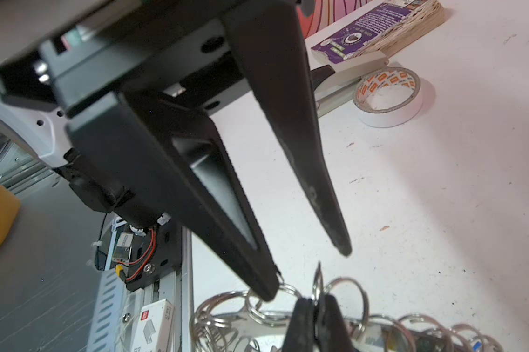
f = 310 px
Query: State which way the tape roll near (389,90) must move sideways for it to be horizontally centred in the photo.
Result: left
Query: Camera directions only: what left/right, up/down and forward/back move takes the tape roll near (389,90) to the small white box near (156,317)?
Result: 266 mm to the left, 233 mm down, 105 mm back
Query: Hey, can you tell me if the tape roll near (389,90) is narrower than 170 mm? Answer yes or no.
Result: yes
